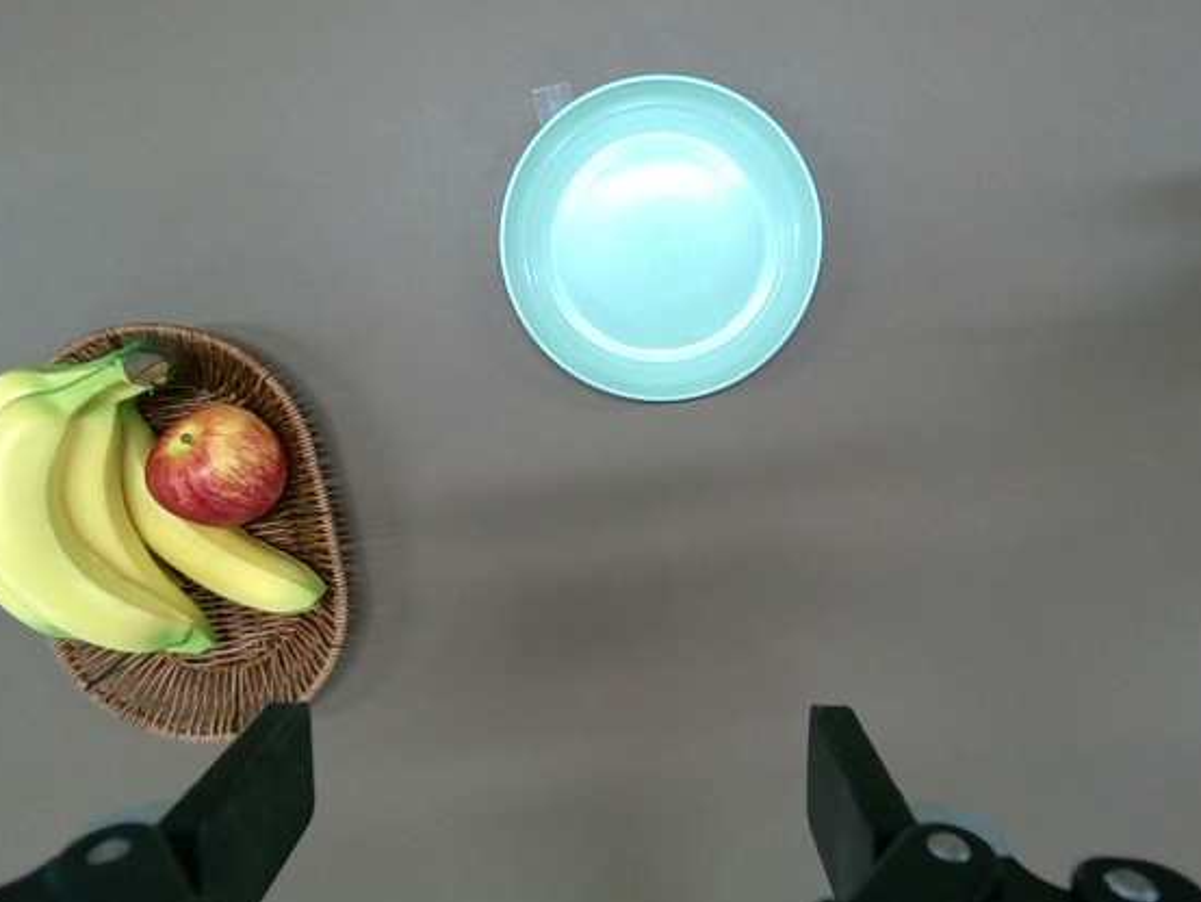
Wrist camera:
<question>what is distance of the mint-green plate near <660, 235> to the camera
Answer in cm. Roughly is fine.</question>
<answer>53 centimetres</answer>
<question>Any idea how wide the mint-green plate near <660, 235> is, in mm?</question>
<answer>195 millimetres</answer>
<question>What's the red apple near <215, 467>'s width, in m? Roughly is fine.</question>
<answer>0.07 metres</answer>
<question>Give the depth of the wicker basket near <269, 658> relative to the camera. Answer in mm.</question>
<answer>565 millimetres</answer>
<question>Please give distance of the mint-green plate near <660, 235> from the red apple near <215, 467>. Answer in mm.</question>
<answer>300 millimetres</answer>
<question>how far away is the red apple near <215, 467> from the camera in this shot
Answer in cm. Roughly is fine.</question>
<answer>49 centimetres</answer>
